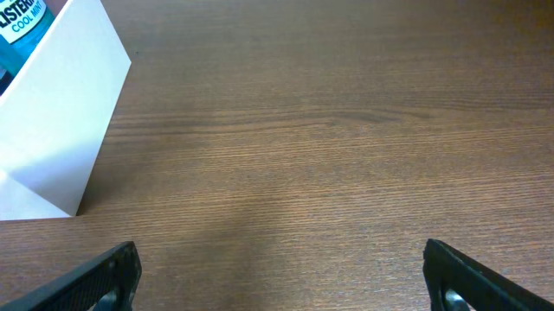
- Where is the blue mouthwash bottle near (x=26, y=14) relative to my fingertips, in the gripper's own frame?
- Move 20.4 cm to the left, 8.1 cm up and 18.2 cm forward.
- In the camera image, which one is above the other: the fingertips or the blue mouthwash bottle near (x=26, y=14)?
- In the camera image, the blue mouthwash bottle near (x=26, y=14) is above the fingertips.
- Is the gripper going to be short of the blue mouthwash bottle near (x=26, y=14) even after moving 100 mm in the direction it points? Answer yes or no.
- yes
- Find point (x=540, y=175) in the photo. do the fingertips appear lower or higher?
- In the photo, the fingertips appear lower than point (x=540, y=175).
